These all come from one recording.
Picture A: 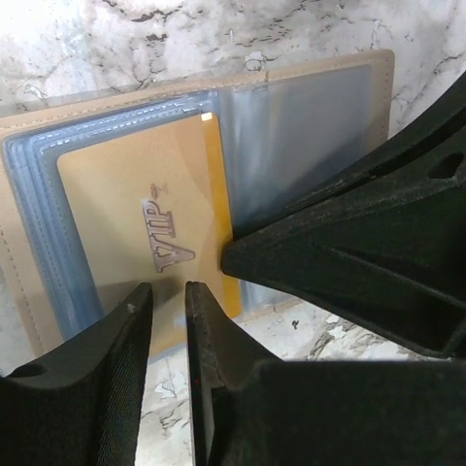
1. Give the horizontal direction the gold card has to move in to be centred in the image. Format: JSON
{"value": "right"}
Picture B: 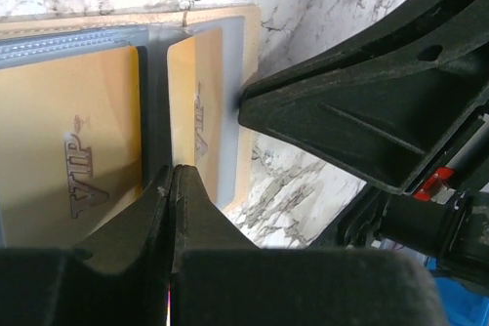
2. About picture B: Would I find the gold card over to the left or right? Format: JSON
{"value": "left"}
